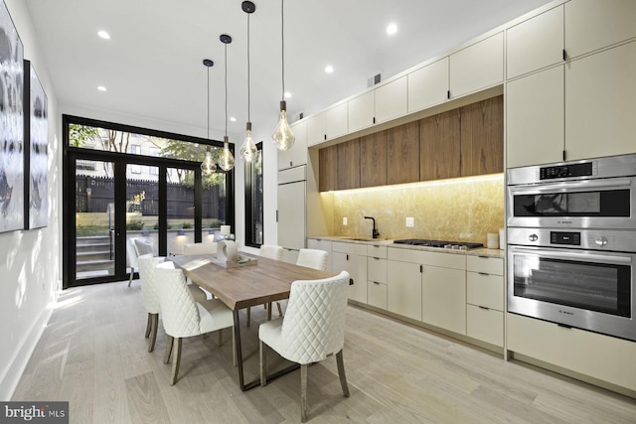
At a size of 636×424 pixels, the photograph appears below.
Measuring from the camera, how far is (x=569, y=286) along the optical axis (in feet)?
7.00

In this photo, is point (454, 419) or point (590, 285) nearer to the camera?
point (454, 419)

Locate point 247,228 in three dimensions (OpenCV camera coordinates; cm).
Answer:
(-162, 39, 649)

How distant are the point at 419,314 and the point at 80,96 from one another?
5868 mm

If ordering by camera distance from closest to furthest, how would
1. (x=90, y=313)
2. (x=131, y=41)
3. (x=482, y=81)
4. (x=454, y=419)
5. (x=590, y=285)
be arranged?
(x=454, y=419) < (x=590, y=285) < (x=482, y=81) < (x=131, y=41) < (x=90, y=313)

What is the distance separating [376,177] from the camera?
385 cm

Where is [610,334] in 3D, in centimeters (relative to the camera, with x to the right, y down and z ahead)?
(201, 84, 193)

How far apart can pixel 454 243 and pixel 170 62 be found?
4036mm

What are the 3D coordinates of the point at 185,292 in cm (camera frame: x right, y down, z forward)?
(-96, 58, 204)

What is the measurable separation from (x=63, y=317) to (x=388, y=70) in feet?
17.0

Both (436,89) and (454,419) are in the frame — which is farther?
(436,89)

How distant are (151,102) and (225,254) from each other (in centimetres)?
337

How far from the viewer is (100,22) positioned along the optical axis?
279 cm

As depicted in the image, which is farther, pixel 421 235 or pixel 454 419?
pixel 421 235

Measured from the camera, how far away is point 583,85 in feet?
6.71

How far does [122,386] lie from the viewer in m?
2.06

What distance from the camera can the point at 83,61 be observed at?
3.46 m

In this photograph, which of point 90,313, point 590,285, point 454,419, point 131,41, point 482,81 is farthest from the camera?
point 90,313

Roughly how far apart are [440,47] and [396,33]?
2.07 ft

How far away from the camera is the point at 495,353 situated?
253 centimetres

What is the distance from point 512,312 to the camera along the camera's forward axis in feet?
7.84

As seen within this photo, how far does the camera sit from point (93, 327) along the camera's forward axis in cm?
320

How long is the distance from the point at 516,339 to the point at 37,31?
546 centimetres
